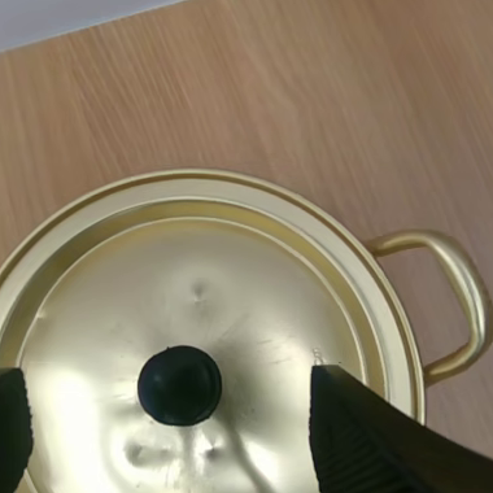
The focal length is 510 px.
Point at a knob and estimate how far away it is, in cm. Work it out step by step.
Location: (178, 385)
Opposite edges: (180, 345), (180, 426)
Size in pixels = 426 - 345 = 81 px
True size ≈ 2.5 cm
Distance = focal length * true size / size in pixels = 510 * 2.5 / 81 = 15.7 cm
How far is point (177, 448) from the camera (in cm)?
17.8
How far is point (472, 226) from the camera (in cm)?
26.3
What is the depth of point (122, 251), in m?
0.202
